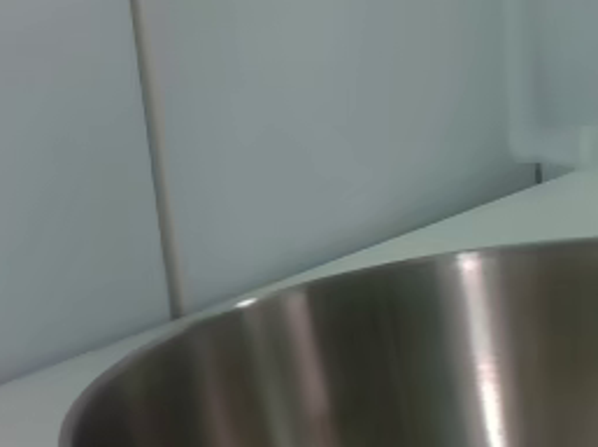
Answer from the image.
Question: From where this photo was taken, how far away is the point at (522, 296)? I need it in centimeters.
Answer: The depth is 40.5 centimeters.

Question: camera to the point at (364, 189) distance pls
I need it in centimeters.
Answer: 87.8 centimeters, roughly.

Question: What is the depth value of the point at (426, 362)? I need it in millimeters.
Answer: The depth is 402 millimeters.

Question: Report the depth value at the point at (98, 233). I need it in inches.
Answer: Its depth is about 28.2 inches.

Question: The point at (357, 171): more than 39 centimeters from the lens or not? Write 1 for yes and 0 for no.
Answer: 1

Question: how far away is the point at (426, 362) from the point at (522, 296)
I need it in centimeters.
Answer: ~3.3 centimeters

